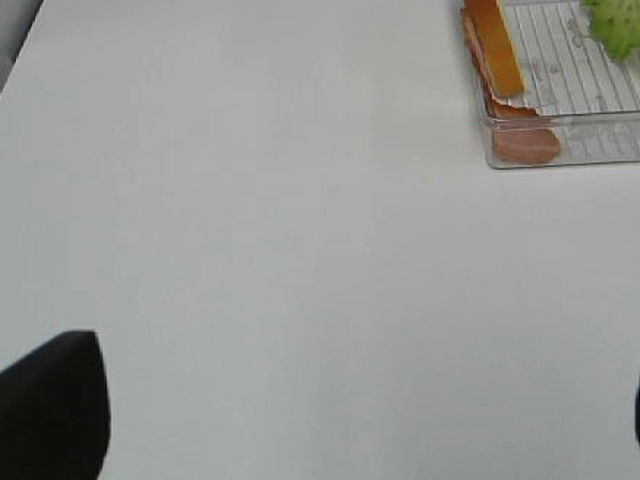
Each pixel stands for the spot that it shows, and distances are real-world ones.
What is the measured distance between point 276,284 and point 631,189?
0.23m

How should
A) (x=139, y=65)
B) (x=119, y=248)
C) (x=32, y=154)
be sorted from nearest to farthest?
(x=119, y=248)
(x=32, y=154)
(x=139, y=65)

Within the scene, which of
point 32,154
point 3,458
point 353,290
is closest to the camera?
point 3,458

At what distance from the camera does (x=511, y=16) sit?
55.6 cm

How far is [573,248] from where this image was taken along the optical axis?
0.42 meters

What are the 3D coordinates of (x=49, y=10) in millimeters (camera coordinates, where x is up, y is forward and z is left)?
(191, 611, 225)

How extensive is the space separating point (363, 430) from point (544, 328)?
0.11 m

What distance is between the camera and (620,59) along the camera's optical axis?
504 millimetres

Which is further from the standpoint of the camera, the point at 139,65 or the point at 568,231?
the point at 139,65

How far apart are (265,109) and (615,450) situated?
12.42 inches

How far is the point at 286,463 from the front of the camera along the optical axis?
14.41 inches

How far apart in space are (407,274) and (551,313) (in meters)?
0.08

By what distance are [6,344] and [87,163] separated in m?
0.14

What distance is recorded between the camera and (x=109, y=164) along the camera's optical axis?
0.50m

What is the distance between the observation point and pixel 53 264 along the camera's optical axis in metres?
0.45

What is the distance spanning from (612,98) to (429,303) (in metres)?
0.21

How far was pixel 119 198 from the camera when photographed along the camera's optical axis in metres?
0.48

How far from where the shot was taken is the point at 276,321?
1.358 ft

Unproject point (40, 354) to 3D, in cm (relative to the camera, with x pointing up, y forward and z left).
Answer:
(-1.6, 11.0, 4.0)

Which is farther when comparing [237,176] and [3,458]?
[237,176]

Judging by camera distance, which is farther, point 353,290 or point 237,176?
point 237,176

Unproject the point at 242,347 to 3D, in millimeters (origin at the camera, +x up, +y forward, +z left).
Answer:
(-59, 406, 42)

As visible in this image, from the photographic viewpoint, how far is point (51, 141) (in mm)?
518
